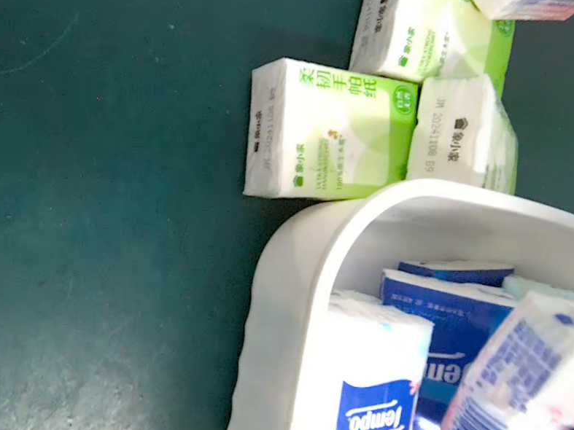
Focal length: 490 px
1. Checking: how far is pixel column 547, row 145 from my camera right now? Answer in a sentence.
The depth is 32.7 centimeters.
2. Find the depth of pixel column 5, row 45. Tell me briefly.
About 16.6 centimeters from the camera.
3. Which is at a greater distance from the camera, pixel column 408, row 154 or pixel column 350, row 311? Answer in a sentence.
Pixel column 408, row 154 is farther.
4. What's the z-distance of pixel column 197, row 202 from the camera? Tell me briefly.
Roughly 21.1 centimeters from the viewpoint.
